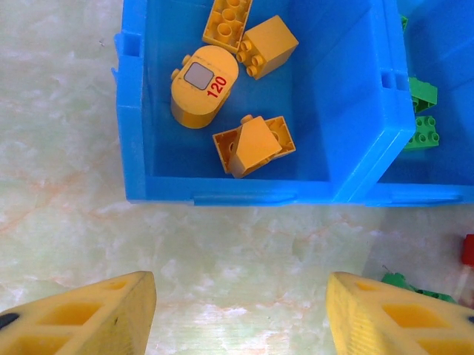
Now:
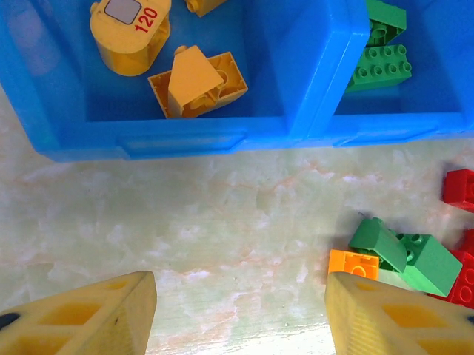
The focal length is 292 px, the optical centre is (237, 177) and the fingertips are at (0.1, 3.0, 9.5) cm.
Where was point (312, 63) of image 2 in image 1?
[363, 147]
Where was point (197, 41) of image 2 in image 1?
[251, 101]
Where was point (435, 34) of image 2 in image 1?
[464, 112]
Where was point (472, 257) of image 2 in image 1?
out of view
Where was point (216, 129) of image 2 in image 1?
[272, 189]
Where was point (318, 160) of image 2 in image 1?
[348, 215]
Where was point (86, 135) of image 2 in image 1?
[167, 189]
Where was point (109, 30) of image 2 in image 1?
[186, 94]
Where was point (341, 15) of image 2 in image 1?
[393, 114]
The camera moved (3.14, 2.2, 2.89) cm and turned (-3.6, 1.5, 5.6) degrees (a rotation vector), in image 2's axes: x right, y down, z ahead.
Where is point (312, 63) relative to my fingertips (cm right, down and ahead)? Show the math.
Match in image 1: (363, 147)
Lens distortion: small
Without the rotation = (363, 147) rotated by (3.6, -1.5, -5.6) degrees = (351, 117)
Disparity in y = 117 - 63 = 54 px
Pixels from centre = 117 - 177 = -60 px
Depth = (focal length * move down - pixels from centre * move ahead) / disparity = (292 * 2.2 - (-60) * 2.89) / 54 = (642.4 - (-173.4)) / 54 = 815.8 / 54 = 15.1 cm
Right of the camera: about 4.0 cm
Down from the camera: about -6.0 cm
From the fingertips = (right, down, depth) - fingertips = (4.0, -6.0, 15.1) - (0.1, 3.0, 9.5) = (3.9, -9.0, 5.6) cm
Would the fingertips close on that exact spot? no
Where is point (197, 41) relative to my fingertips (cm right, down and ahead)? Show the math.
Match in image 1: (251, 101)
Lens distortion: small
Without the rotation = (251, 101) rotated by (3.6, -1.5, -5.6) degrees = (235, 80)
Disparity in y = 80 - 41 = 39 px
Pixels from centre = 80 - 177 = -97 px
Depth = (focal length * move down - pixels from centre * move ahead) / disparity = (292 * 2.2 - (-97) * 2.89) / 39 = (642.4 - (-280.33)) / 39 = 922.73 / 39 = 23.7 cm
Right of the camera = (x - centre x) * depth / focal length = (197 - 237) * 23.7 / 292 = -3.2 cm
Down from the camera = (y - centre y) * depth / focal length = (41 - 177) * 23.7 / 292 = -11.0 cm
From the fingertips = (right, down, depth) - fingertips = (-3.2, -11.0, 23.7) - (0.1, 3.0, 9.5) = (-3.3, -14.0, 14.2) cm
Would the fingertips close on that exact spot? no
